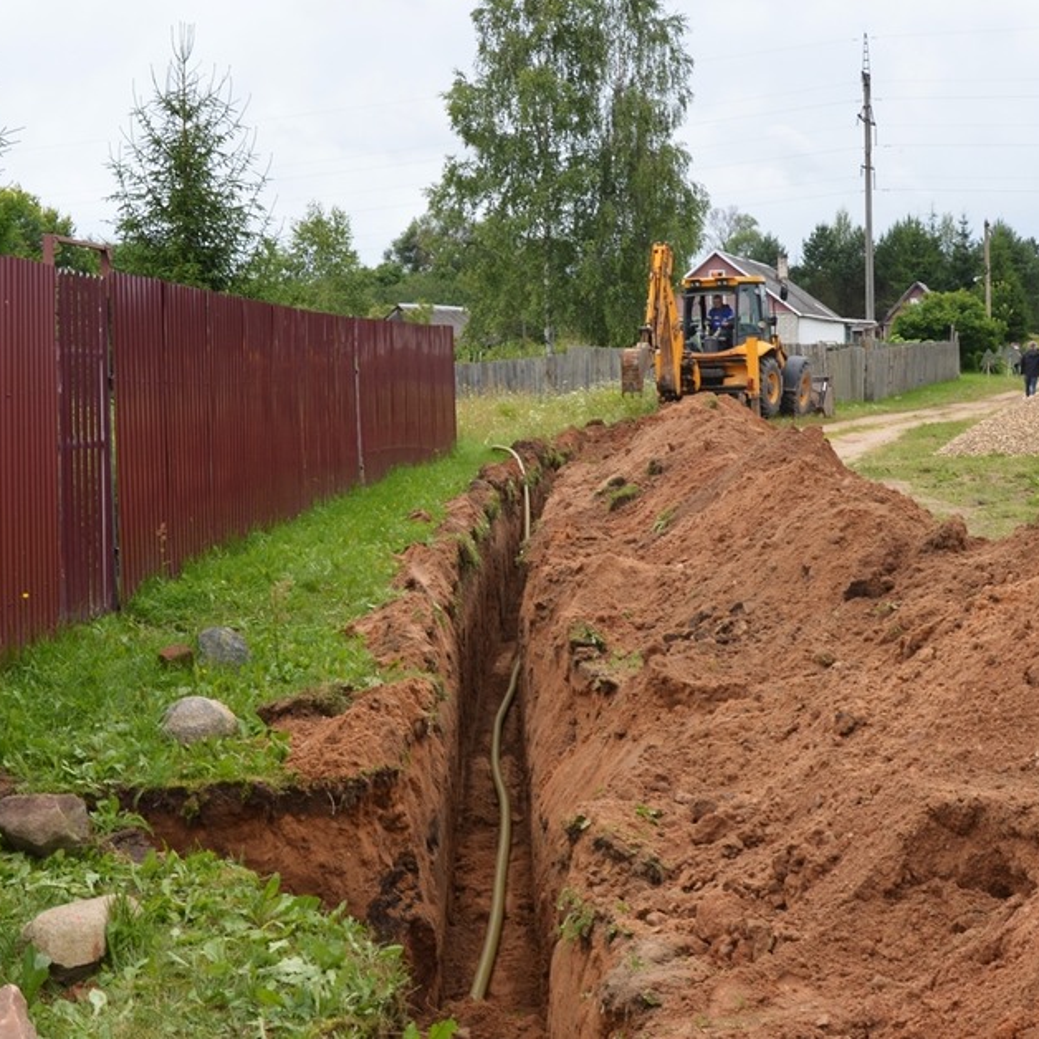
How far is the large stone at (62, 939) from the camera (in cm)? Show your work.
Edges: (22, 935), (108, 935)
Real size ≈ 25.7 cm
Apparent size = 108 − 22 = 86 px
Focal length ≈ 1540 px
Depth = focal length × real size ÷ apparent size = 1540 × 25.7 ÷ 86 = 460.2 cm
